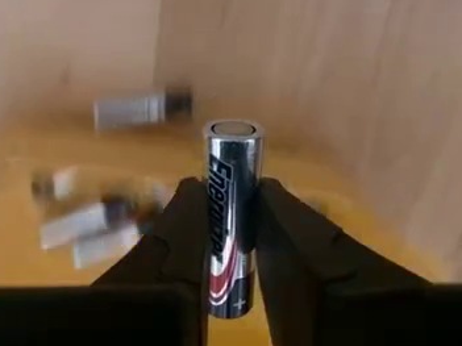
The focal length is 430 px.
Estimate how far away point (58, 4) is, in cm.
17.4
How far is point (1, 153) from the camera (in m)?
0.20
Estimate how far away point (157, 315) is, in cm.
3.4
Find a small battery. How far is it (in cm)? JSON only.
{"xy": [234, 136], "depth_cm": 9.6}
